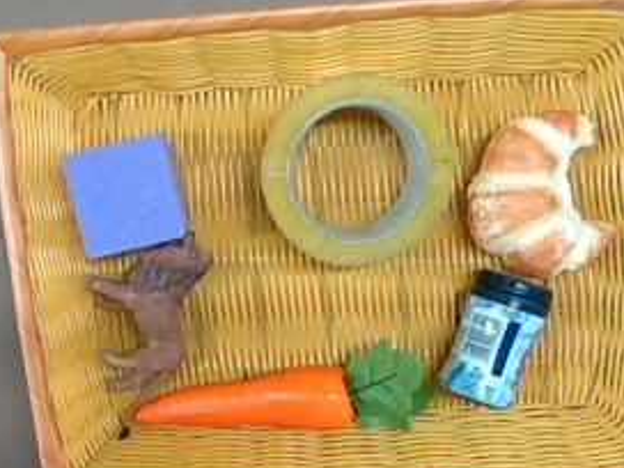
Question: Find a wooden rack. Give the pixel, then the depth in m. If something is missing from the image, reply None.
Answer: None

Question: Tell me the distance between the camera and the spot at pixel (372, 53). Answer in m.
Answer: Roughly 0.542 m from the viewpoint.

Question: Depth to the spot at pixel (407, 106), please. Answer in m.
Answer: Around 0.524 m.

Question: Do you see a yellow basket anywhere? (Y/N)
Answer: Y

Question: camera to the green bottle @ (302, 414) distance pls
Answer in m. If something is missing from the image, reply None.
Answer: None

